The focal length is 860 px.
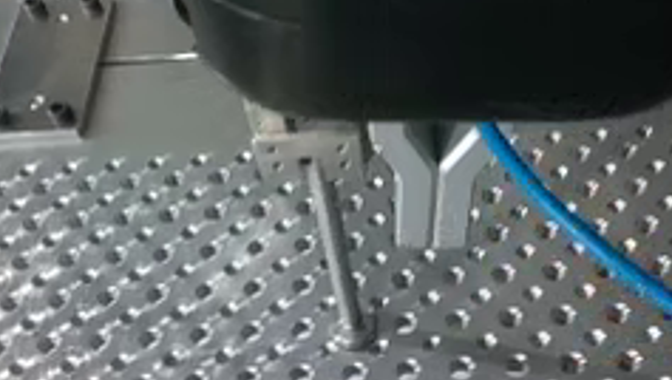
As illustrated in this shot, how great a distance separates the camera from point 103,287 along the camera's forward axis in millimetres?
358

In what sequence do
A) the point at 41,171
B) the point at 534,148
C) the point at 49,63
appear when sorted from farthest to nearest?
the point at 49,63, the point at 41,171, the point at 534,148

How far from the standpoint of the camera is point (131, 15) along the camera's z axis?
464mm

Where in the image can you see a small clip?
(304, 154)

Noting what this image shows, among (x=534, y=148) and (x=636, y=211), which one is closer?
(x=636, y=211)

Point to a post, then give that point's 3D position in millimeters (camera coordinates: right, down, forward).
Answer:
(338, 276), at (1, 30, 298)

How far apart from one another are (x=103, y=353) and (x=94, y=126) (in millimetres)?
124

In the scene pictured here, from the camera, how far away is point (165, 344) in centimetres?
33.8

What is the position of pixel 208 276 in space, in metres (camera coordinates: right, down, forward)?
(-0.052, 0.036, 0.355)

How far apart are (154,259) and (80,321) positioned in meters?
0.038

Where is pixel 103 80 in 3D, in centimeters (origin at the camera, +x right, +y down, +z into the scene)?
(-11.6, -5.4, 43.5)

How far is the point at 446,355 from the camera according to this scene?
32.0cm

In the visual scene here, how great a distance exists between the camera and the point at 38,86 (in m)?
0.430

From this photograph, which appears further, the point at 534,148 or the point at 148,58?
the point at 148,58

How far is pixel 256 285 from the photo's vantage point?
1.158ft

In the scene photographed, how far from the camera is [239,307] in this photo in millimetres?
345

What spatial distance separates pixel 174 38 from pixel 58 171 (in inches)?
3.76

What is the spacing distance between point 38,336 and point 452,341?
0.536 ft

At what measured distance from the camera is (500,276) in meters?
0.343
